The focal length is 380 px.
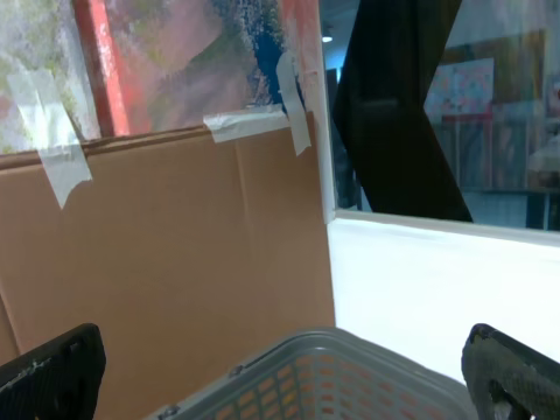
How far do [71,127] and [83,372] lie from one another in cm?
46.0

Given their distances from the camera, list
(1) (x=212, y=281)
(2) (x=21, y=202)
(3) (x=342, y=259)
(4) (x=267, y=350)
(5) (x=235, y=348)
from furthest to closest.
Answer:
(3) (x=342, y=259), (5) (x=235, y=348), (1) (x=212, y=281), (4) (x=267, y=350), (2) (x=21, y=202)

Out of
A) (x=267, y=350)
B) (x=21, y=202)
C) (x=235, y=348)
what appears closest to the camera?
(x=21, y=202)

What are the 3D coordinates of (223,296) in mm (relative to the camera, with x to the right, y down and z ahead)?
(-98, 150, 656)

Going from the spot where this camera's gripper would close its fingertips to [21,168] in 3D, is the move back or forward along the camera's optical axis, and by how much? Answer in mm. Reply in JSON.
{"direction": "forward", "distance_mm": 340}

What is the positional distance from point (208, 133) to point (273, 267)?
0.937 ft

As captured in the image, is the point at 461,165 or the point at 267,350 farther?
the point at 461,165

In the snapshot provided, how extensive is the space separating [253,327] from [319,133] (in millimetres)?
413

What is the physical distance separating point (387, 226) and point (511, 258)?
0.732 ft

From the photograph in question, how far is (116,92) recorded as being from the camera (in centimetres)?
51.1

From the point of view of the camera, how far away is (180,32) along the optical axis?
0.57 m

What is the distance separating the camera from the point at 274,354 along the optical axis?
55.0 cm

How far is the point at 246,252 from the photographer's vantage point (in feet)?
2.25

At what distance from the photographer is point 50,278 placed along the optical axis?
0.47m

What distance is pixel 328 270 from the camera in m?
0.86

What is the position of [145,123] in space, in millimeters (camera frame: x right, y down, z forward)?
(-193, -124, 541)

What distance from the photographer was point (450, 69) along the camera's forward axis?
24.94 inches

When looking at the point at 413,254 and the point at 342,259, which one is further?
the point at 342,259

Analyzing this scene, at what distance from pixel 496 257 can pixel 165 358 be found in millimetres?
564

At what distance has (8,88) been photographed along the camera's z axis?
16.82 inches

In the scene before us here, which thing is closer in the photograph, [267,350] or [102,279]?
[102,279]

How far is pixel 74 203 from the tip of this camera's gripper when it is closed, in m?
0.46

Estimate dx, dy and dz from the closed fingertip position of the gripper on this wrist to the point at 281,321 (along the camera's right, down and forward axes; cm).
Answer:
(0.5, 19.1, 66.9)

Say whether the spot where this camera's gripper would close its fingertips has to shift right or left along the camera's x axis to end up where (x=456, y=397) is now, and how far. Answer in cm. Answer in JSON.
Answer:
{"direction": "right", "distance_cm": 20.4}

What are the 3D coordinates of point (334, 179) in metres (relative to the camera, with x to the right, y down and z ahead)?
(0.120, -0.068, 0.842)

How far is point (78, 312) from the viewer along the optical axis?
0.49 metres

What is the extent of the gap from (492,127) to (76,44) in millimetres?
621
